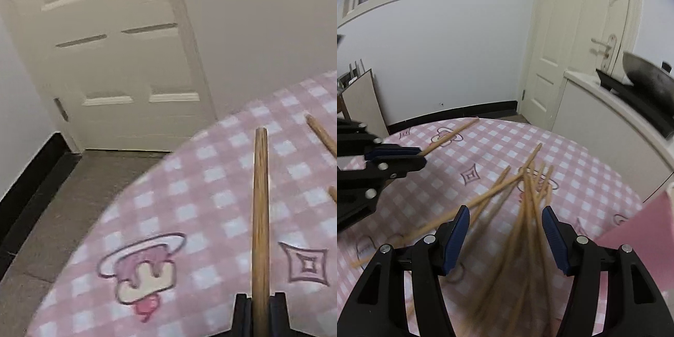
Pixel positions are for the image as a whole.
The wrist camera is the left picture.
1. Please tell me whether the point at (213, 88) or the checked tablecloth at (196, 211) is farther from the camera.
The point at (213, 88)
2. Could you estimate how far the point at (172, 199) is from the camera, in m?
About 0.241 metres
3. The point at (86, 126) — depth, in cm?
About 158.9 centimetres
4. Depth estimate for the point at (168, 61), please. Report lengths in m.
About 1.190 metres
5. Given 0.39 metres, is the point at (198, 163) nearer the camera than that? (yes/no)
Yes
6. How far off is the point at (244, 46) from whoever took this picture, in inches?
About 19.0 inches
